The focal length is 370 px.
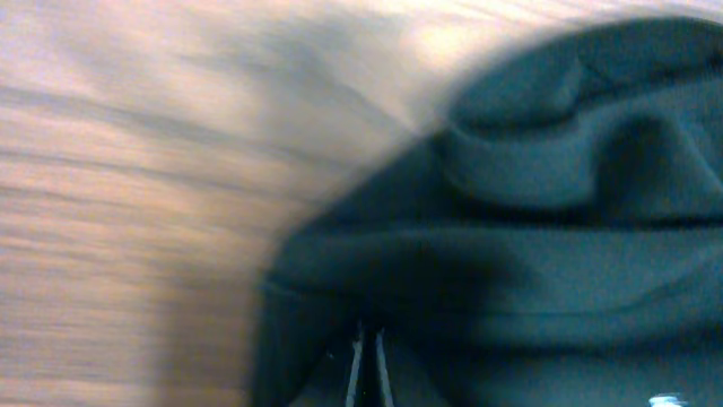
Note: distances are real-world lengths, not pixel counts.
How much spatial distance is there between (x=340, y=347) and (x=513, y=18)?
0.535 feet

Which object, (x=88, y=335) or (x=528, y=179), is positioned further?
(x=528, y=179)

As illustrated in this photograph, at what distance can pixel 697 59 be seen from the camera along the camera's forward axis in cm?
17.3

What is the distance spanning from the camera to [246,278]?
112mm

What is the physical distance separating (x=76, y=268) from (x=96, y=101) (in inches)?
2.23

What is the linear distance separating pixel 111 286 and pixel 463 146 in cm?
12.6

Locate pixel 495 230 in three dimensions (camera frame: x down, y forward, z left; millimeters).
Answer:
(10, 137, -49)

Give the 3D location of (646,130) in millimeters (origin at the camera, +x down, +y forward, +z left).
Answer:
(-33, 161, -125)

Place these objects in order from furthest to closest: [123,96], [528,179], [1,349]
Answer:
[528,179], [123,96], [1,349]

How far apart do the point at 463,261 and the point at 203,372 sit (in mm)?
90

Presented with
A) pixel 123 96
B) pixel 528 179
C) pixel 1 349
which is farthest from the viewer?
pixel 528 179

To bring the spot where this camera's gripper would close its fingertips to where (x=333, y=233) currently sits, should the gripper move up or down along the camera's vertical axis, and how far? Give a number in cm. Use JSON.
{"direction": "up", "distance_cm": 2.4}

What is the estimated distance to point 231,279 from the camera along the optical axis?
111 mm

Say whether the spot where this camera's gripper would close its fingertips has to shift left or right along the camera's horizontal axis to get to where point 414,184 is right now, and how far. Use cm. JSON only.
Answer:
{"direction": "right", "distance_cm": 1.9}

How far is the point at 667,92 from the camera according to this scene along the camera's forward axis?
0.167 metres

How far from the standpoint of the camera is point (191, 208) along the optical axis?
11.6 centimetres

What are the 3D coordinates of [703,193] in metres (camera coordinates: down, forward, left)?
(-0.004, 0.156, -0.146)

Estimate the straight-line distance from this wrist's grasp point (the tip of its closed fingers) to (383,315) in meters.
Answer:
0.029

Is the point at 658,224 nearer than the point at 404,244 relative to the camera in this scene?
No

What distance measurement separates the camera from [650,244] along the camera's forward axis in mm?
149

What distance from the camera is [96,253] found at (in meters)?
0.108

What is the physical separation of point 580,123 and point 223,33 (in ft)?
0.493

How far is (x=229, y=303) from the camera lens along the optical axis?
10.9 centimetres

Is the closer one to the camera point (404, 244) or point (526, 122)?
point (404, 244)

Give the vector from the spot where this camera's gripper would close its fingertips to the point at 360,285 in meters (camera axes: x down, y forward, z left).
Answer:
(-0.006, 0.029, 0.000)

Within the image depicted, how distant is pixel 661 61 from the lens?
0.171 metres

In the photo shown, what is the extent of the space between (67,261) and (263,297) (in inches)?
2.26
